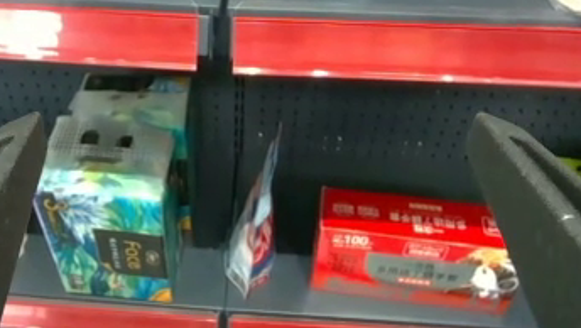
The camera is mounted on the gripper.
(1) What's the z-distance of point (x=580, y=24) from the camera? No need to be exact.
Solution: ~40 centimetres
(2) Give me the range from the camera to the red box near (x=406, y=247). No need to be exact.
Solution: ~64 centimetres
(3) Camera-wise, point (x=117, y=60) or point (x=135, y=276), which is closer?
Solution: point (x=117, y=60)
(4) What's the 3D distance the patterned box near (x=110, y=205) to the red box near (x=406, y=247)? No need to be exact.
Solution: ~33 centimetres
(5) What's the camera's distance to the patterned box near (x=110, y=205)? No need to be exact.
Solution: ~53 centimetres
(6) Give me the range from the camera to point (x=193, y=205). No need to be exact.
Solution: ~75 centimetres
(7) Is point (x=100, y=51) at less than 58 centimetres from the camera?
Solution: yep
